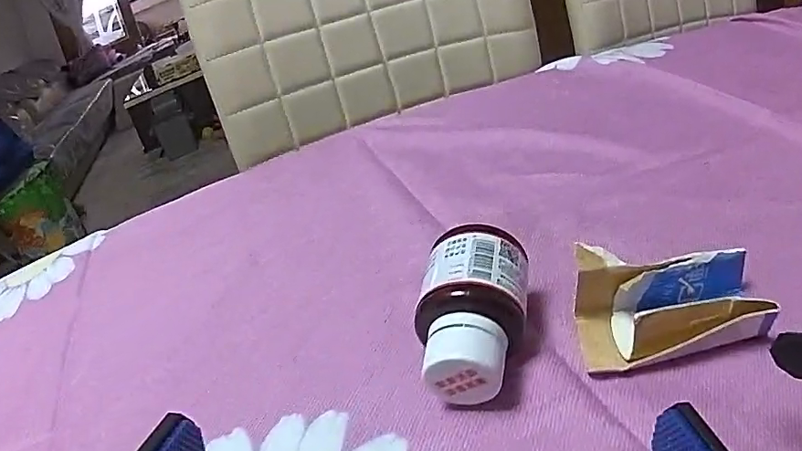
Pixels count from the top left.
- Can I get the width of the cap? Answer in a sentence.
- Edge to edge, the cap spans 3 centimeters.
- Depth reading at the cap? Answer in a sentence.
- Relative to the camera, the cap sits at a depth of 20 centimeters.
